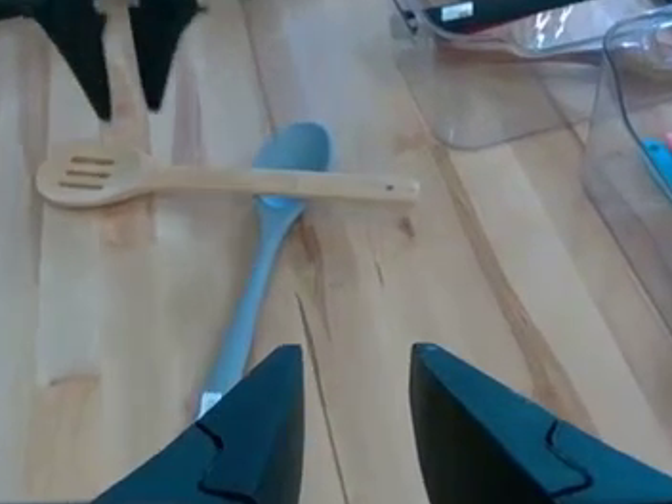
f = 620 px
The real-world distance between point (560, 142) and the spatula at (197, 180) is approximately 26.4cm.
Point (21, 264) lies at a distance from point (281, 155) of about 20.3cm.
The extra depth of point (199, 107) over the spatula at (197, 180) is 7.2cm.
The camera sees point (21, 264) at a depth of 43.6cm.
